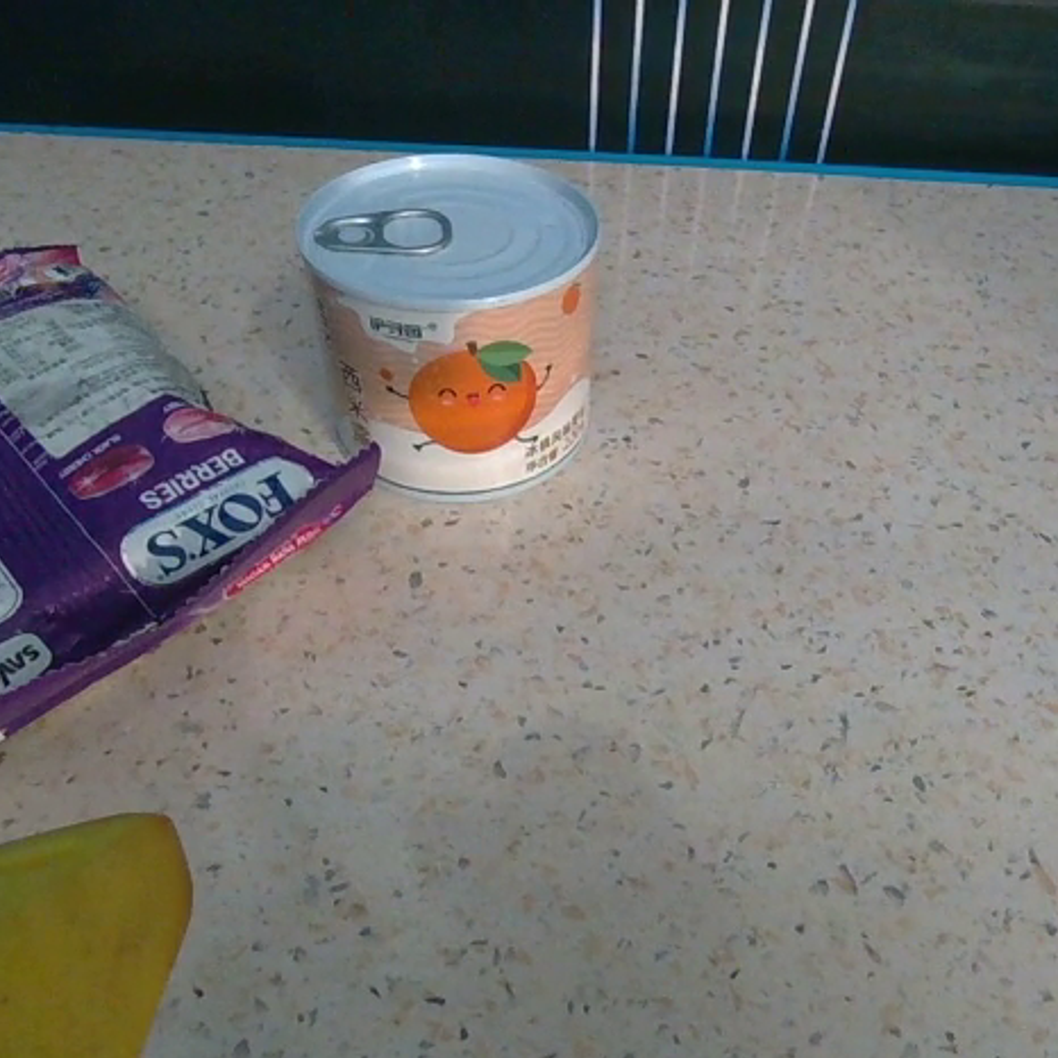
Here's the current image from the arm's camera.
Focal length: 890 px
The width of the upright tin can at (455, 318) is 65 millimeters.
Lengthwise, the upright tin can at (455, 318) comes in at around 94 millimeters.
Relative to the camera, the purple sweet packet at (42, 486) sits at a depth of 194 millimeters.
